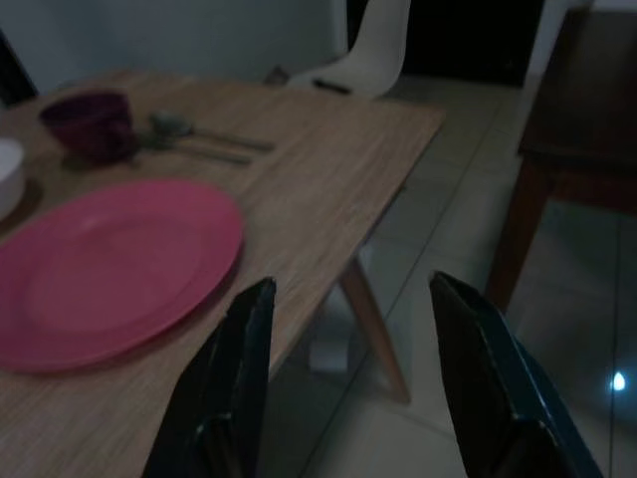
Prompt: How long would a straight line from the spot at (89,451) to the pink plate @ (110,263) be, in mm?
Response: 156

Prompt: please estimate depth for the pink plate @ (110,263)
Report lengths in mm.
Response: 341

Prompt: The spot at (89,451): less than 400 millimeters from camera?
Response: yes

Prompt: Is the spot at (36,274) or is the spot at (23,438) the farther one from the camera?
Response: spot at (36,274)

